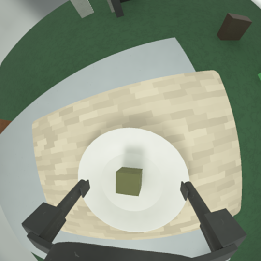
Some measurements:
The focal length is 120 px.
> What's the z-distance of point [166, 58] from the camera in centimeters? Return JSON.
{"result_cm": 26.6}
> What is the depth value of point [138, 20] in centimeters? Return JSON.
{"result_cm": 126.5}
> How much is the distance from the plate seen at [155, 180] to point [167, 28] in centimeters? Return JSON.
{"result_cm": 175.1}
> The plate seen at [155, 180] vs point [48, 67]: is the first one nearer the camera? Return JSON.
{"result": true}
> depth of the block seen at [128, 181]
[centimeters] Return JSON.
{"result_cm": 21.4}
> What's the depth to point [167, 28] in centimeters? Return JSON.
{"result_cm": 117.1}
> I want to know how far point [226, 102] is from the camera. [centimeters] Return JSON.
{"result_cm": 22.8}
